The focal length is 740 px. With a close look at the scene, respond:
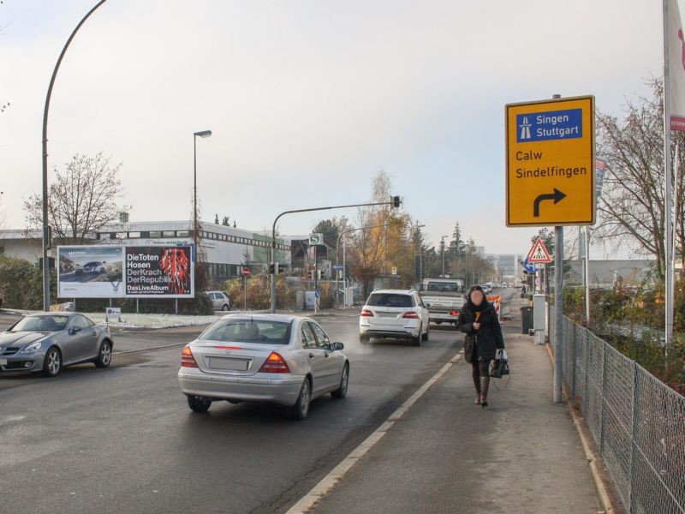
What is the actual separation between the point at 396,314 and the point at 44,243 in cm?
1058

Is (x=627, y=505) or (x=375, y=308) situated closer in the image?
(x=627, y=505)

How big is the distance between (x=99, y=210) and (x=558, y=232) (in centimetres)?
3684

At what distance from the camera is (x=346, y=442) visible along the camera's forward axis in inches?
338

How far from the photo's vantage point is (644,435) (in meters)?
5.11

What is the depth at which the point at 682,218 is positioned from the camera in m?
20.2

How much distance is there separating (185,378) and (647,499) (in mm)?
6431

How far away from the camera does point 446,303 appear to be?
30.1 metres

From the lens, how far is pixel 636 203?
22.5 metres

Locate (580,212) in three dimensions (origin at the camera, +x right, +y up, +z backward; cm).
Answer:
(342, 63, -1055)

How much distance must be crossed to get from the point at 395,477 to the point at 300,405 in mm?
3132

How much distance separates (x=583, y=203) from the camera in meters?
10.6

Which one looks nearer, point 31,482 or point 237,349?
point 31,482

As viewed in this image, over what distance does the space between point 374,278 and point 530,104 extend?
59.4 metres

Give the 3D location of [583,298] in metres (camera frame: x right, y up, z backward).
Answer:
(6.98, -1.20, -21.30)

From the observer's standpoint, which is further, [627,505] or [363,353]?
[363,353]

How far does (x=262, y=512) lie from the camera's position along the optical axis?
5812 millimetres

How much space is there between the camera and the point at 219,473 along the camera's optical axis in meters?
6.96

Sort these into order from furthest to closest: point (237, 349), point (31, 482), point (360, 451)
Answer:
point (237, 349) > point (360, 451) > point (31, 482)

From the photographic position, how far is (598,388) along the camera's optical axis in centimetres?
781

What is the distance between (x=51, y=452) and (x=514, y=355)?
44.5ft

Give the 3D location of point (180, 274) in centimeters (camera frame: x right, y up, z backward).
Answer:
(-853, -92, -3869)

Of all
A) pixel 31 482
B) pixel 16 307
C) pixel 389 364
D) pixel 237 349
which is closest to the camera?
pixel 31 482
